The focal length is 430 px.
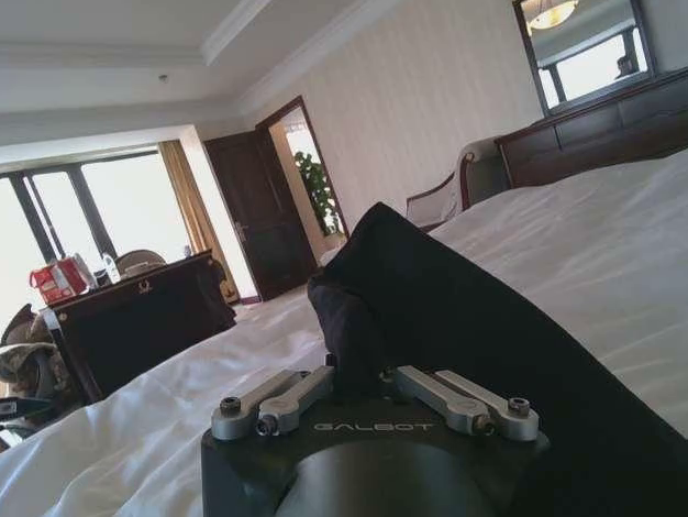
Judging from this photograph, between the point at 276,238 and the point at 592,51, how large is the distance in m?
3.55

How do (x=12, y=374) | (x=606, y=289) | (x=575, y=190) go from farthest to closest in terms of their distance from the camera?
(x=12, y=374) → (x=575, y=190) → (x=606, y=289)

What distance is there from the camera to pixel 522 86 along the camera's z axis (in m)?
3.25

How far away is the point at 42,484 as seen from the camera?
0.46 meters

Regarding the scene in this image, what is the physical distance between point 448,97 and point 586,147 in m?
1.33

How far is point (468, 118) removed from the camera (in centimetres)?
358.8

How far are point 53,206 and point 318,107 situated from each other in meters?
2.95

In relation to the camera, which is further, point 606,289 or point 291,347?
point 291,347

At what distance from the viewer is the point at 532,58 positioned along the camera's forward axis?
10.236 ft

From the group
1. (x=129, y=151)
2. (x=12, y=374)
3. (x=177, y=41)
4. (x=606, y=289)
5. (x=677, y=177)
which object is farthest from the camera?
(x=129, y=151)

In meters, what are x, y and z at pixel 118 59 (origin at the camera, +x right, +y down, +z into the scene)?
(-1.791, -1.574, 3.377)

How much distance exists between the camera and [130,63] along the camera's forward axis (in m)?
3.44

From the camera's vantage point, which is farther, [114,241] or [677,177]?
[114,241]

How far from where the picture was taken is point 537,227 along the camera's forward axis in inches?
33.15

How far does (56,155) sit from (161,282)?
2.02 m

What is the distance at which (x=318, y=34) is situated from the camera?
13.612 ft

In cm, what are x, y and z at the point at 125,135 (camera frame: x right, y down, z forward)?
(-218.7, -122.8, 427.1)

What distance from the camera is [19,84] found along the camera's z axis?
3151mm

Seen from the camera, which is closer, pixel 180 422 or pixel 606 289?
pixel 606 289

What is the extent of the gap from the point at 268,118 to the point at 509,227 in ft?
15.02

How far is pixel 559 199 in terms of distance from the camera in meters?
1.03

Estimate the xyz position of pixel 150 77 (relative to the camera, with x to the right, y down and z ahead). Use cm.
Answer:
(-172.2, -160.5, 378.7)

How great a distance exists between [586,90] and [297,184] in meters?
3.28
